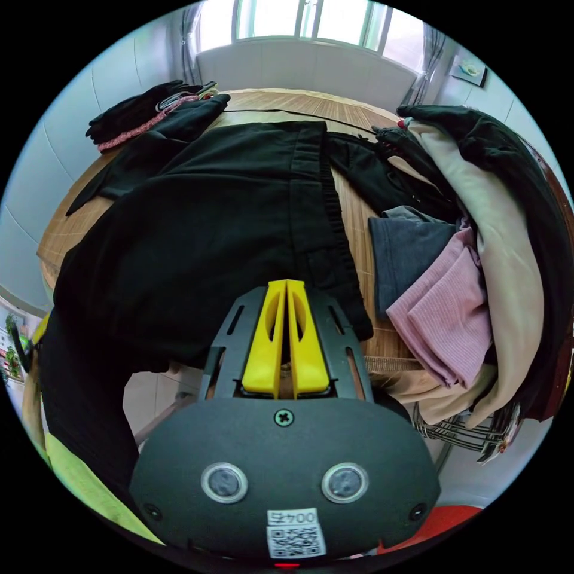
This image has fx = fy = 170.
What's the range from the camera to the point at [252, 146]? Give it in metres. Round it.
0.28 m.

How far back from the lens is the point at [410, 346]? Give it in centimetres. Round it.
17 cm.

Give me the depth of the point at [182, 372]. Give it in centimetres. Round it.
69 cm.

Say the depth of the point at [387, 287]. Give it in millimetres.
200 mm.

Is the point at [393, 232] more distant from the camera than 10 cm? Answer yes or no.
Yes.

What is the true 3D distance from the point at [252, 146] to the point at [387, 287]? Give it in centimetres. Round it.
38 cm.

